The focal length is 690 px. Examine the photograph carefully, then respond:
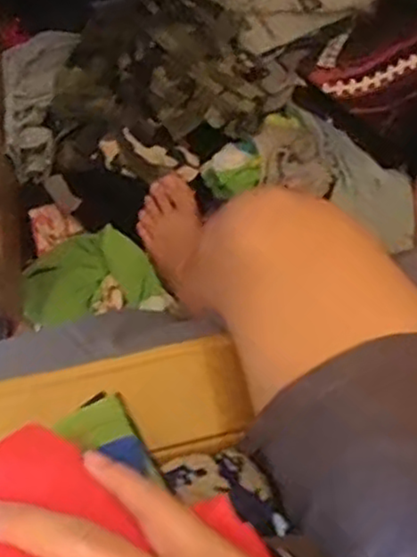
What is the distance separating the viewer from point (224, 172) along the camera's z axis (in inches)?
37.73

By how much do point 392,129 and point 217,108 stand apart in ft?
0.882

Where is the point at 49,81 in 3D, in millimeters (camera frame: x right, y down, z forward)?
(-243, -301, 1020)

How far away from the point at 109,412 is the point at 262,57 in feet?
2.603

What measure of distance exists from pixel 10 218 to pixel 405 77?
625mm

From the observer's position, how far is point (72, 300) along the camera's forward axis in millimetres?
1003

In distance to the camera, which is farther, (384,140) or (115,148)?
(384,140)

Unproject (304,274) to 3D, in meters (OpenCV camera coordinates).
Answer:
(0.066, -0.003, 0.479)

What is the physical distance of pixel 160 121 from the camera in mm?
990

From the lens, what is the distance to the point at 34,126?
1.020m

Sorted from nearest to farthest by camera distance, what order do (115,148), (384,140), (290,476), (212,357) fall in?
(290,476)
(212,357)
(115,148)
(384,140)

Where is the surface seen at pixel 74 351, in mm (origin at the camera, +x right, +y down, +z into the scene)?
(-102, 55, 523)

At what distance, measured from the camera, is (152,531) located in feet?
0.969

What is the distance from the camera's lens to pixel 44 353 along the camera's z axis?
53.3 centimetres

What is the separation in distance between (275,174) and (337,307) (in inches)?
18.59

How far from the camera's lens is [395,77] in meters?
0.990

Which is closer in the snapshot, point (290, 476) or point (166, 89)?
point (290, 476)

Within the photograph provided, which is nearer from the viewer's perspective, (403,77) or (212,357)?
(212,357)

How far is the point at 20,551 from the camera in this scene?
0.935ft

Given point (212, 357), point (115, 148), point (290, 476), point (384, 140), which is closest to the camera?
point (290, 476)

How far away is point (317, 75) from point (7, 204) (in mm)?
511

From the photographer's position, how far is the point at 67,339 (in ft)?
1.790
